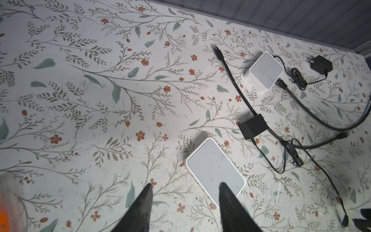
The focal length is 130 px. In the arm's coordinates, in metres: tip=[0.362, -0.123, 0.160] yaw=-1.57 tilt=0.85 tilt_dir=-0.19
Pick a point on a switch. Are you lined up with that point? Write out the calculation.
Switch: pixel (216, 172)
Spot straight below the gripper: (165, 178)
Error right in the image ≈ 0.085 m
Error up in the image ≈ 0.008 m
Image right, in the arm's axes = (cos(yaw), sin(yaw)) = (cos(-1.57), sin(-1.57)) = (0.001, -1.000)
Image up, in the arm's axes = (-sin(yaw), cos(yaw)) = (1.000, 0.001)
Move = error right · image right + error up · image up = 0.085 · (0.001, -1.000) + 0.008 · (1.000, 0.001) = (0.008, -0.085) m
New position = tip + move = (0.362, -0.123) + (0.008, -0.085) = (0.370, -0.208) m
Distance to move = √(0.008² + (-0.085)²) = 0.085 m
Lined up (within 0.02 m)? 0.085 ≥ 0.02, so no
